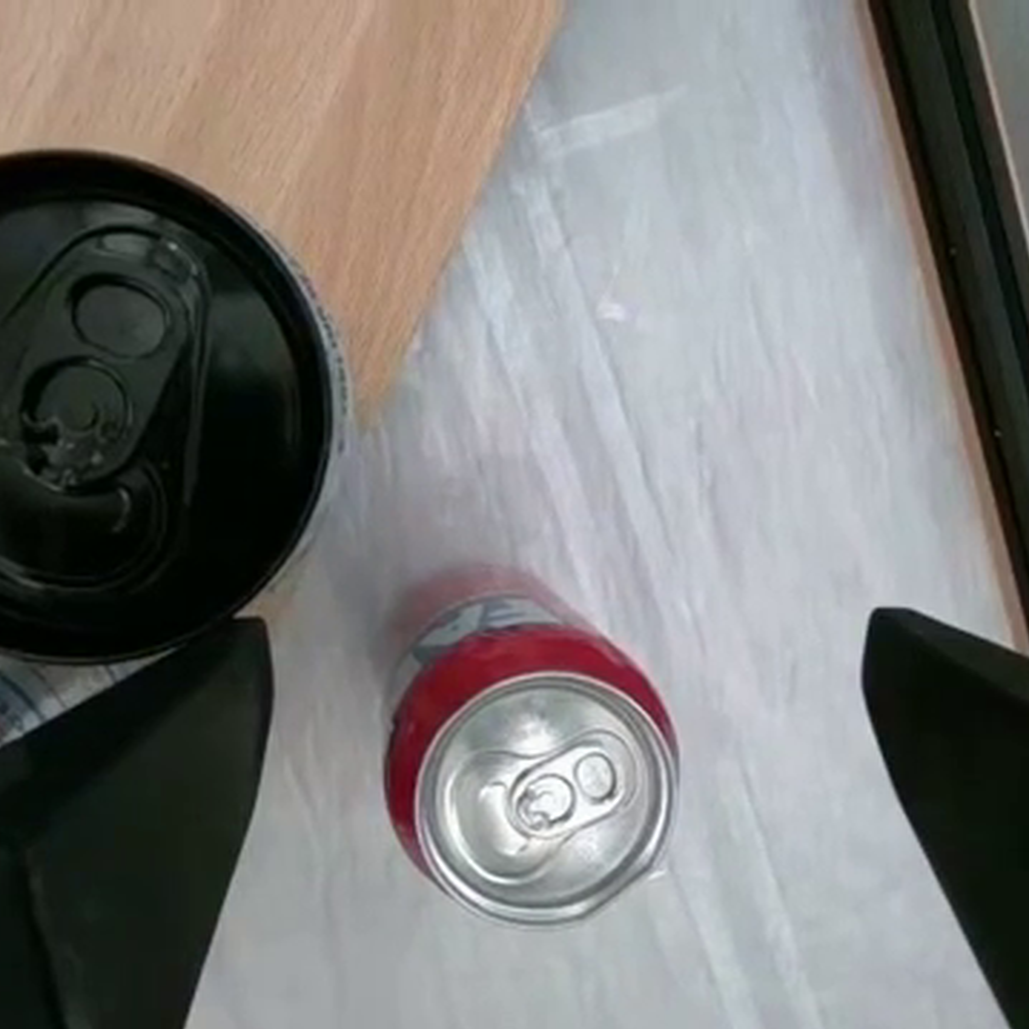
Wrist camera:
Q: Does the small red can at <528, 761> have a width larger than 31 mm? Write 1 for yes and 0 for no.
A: 1
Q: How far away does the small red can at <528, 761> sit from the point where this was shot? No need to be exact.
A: 191 mm.
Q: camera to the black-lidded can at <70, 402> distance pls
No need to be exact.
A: 102 mm.
